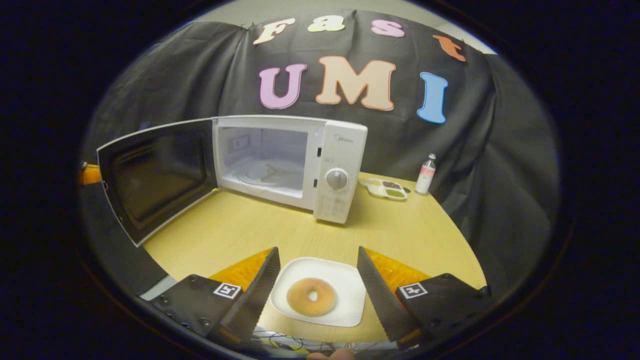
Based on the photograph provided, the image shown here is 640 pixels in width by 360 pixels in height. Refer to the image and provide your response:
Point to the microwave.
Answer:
(340,170)

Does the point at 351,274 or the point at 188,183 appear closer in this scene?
the point at 351,274

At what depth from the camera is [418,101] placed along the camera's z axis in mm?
552

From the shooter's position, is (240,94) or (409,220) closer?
(409,220)

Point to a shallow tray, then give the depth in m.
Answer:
(388, 188), 0.582 m

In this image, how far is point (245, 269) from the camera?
95mm

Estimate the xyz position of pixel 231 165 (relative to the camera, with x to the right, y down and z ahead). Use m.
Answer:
(-0.292, -0.066, 0.460)

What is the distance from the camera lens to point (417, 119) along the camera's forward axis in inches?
23.41

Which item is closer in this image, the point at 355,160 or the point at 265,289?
the point at 265,289

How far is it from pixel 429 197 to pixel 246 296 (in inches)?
28.66

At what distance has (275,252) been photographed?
13.1 centimetres

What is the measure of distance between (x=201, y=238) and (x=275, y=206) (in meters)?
0.219

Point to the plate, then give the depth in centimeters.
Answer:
[345, 300], 18.2 centimeters

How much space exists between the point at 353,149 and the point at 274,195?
0.811 ft

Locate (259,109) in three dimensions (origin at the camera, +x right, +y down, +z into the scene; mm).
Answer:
(-339, -462, 745)

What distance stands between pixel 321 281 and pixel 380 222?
0.253m

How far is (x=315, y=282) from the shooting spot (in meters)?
0.205

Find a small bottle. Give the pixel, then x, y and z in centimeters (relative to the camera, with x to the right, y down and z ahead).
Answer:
[426, 174], at (43.3, -4.3, 55.5)

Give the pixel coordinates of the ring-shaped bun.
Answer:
(311, 296)

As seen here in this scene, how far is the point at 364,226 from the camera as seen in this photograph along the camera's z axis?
38.0 cm

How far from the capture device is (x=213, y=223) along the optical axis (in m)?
0.312

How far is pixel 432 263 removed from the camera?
25.2 centimetres
